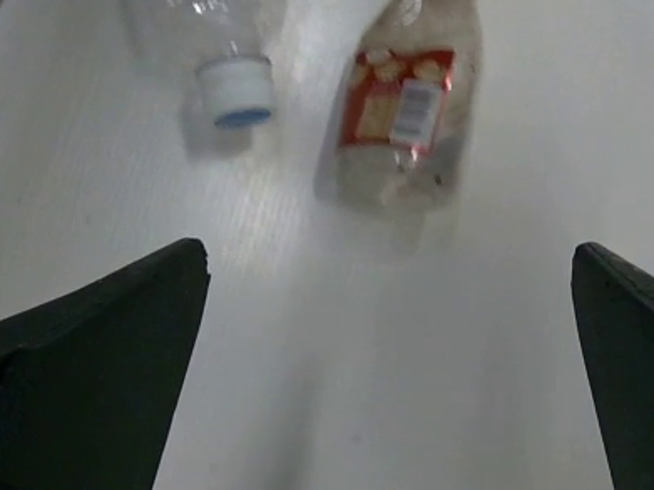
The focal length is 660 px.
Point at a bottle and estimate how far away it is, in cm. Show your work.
Position in the image: (408, 97)
Opposite edges: (357, 53), (478, 72)
Size in the image = √((478 − 357)² + (72 − 53)²) = 122 px
Actual size ≈ 5.7 cm
Depth = focal length × actual size / size in the image = 660 × 5.7 / 122 = 30.8 cm
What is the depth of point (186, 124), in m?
0.296
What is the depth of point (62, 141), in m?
0.275
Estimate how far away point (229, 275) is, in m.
0.288
